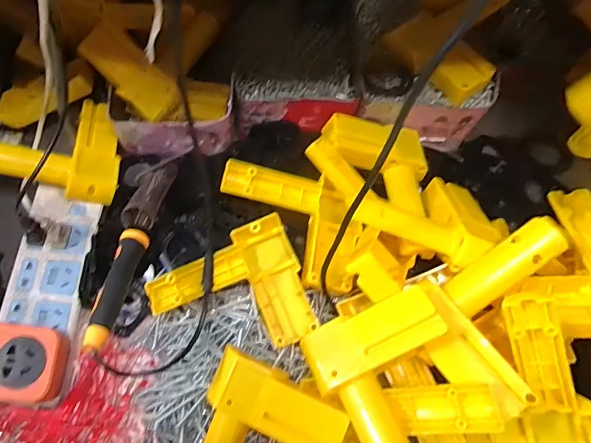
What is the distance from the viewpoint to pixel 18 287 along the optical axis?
39.4 cm

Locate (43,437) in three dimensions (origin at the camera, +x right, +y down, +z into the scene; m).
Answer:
(-0.229, 0.196, 0.367)

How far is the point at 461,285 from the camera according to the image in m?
0.39

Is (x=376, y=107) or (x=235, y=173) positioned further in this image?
(x=376, y=107)

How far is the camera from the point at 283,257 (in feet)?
1.41

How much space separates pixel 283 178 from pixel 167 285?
15.8 centimetres

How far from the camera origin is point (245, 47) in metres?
0.54

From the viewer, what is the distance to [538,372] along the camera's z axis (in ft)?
1.24

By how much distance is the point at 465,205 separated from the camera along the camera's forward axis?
0.45 m

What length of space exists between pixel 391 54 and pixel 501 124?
0.610 ft

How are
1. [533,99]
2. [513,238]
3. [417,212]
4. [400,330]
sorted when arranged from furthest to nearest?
[533,99] > [417,212] > [513,238] > [400,330]

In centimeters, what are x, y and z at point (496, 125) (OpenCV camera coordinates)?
(24.8, -12.2, 58.2)

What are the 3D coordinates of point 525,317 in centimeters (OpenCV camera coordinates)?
(17.0, 7.2, 35.9)

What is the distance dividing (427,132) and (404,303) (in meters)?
0.23

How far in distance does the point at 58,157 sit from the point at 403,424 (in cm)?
40.5

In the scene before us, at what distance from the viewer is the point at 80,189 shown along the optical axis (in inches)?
16.59

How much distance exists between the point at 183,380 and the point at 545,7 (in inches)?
24.65

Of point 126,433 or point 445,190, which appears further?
point 445,190

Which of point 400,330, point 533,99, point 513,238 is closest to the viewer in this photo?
point 400,330

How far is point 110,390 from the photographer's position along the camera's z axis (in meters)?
0.38

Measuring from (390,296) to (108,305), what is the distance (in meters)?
0.22

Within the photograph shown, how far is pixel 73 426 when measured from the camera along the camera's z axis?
36.8cm

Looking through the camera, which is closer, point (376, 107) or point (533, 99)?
point (376, 107)
